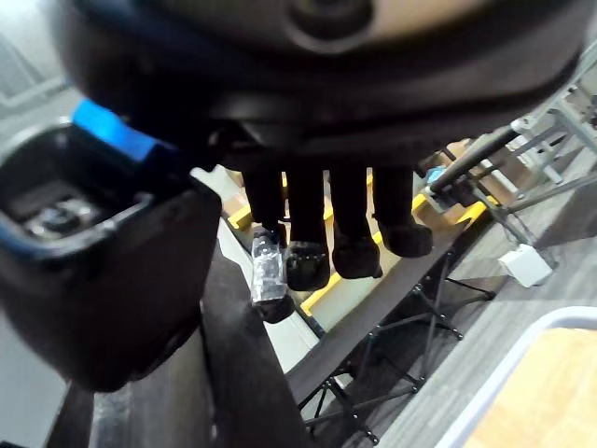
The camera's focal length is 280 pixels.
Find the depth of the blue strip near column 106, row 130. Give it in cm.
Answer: 5.2
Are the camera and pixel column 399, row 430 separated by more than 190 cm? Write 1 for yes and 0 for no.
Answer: 0
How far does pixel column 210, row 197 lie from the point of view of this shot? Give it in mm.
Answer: 61
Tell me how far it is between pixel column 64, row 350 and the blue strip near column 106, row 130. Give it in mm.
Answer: 41
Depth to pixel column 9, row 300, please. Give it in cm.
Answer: 4.3
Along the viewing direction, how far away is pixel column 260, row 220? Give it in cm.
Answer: 11.9
